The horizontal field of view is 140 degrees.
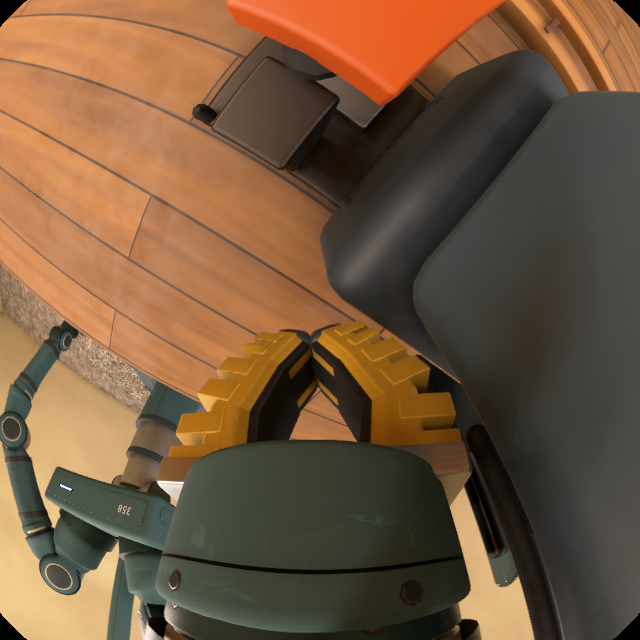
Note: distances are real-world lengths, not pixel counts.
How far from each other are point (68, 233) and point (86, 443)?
187.7 cm

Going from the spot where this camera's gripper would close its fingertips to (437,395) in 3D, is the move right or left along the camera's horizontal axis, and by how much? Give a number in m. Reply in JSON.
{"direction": "right", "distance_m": 0.036}

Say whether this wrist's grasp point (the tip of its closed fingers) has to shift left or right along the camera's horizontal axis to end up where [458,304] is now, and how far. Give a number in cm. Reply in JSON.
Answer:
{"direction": "right", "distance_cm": 4.0}

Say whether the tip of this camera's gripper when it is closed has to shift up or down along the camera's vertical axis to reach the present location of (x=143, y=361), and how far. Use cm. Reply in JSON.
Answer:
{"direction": "down", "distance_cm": 2.3}

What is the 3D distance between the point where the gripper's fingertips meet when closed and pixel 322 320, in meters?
0.104

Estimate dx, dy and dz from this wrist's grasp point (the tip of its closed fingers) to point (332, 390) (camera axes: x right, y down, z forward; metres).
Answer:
(0.008, 0.008, -0.010)

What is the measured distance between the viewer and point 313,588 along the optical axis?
0.066 feet

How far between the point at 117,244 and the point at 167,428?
592 mm

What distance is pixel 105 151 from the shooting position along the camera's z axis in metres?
0.125

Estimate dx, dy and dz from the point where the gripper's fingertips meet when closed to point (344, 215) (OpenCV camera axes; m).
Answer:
(0.016, -0.077, 0.015)

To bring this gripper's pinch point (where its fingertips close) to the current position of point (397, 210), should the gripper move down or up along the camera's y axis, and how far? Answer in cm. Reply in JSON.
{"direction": "up", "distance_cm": 6.3}

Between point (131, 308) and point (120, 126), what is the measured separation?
161mm

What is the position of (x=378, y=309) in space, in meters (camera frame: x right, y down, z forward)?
(0.026, -0.005, 0.112)

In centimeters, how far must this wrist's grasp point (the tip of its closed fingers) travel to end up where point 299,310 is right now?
10.1

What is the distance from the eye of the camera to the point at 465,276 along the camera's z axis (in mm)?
66

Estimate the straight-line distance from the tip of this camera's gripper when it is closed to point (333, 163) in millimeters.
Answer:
117

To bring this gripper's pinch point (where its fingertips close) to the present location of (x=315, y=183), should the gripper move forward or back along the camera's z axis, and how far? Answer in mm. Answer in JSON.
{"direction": "forward", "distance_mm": 28}

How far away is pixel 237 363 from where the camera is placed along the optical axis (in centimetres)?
9.6

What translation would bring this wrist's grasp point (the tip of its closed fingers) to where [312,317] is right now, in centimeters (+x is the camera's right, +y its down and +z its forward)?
(-0.4, -2.3, 10.0)

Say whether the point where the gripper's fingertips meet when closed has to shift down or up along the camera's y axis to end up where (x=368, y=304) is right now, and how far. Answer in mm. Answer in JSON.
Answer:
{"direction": "up", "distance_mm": 28}
